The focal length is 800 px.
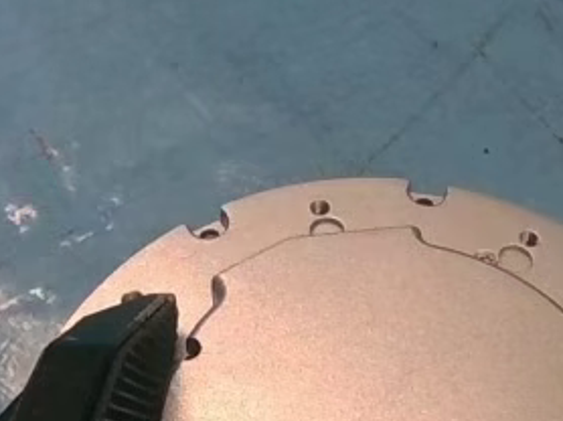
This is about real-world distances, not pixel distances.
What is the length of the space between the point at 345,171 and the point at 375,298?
0.256 feet

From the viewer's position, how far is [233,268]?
0.110 metres

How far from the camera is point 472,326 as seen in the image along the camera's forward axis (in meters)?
0.103

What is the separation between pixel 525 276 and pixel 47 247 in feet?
0.320

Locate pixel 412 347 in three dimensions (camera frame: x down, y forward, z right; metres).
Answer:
(0.017, 0.101, 0.016)

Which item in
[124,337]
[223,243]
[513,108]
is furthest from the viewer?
[513,108]

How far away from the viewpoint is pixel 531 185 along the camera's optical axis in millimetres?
178

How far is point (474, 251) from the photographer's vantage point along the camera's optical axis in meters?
0.116

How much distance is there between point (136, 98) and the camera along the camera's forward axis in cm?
19.6

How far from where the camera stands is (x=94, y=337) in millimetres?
89

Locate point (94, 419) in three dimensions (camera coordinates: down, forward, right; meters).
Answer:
(0.020, 0.075, -0.018)

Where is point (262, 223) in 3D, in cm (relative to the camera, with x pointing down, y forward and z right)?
(0.2, 12.0, -0.3)

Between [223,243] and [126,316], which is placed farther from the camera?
[223,243]

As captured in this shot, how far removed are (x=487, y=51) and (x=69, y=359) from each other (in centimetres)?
15.6

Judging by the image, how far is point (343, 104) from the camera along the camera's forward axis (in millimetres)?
195

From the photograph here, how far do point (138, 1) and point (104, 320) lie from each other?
146 millimetres

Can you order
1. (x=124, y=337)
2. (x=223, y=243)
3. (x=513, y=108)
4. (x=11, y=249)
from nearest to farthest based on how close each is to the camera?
(x=124, y=337) → (x=223, y=243) → (x=11, y=249) → (x=513, y=108)

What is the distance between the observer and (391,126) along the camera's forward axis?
19.0 centimetres

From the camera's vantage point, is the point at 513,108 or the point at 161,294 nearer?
the point at 161,294

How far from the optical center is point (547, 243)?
0.117m

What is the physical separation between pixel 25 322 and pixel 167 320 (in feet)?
0.203
